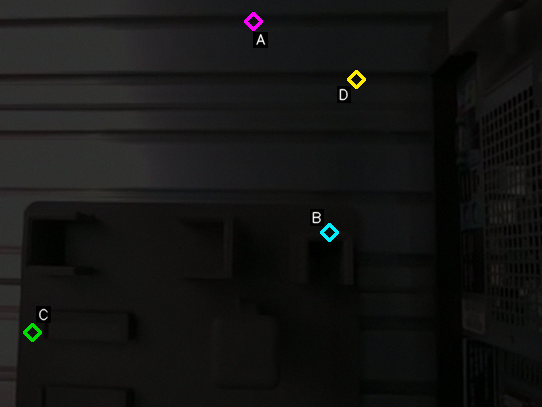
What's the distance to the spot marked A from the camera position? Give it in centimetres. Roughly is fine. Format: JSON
{"estimate_cm": 43}

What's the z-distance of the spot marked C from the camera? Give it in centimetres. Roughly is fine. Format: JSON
{"estimate_cm": 40}

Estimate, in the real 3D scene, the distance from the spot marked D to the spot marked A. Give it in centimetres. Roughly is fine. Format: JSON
{"estimate_cm": 8}

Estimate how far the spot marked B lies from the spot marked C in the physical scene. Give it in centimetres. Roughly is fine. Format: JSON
{"estimate_cm": 20}

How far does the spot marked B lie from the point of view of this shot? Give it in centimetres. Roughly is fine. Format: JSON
{"estimate_cm": 37}

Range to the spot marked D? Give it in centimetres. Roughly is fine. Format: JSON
{"estimate_cm": 42}

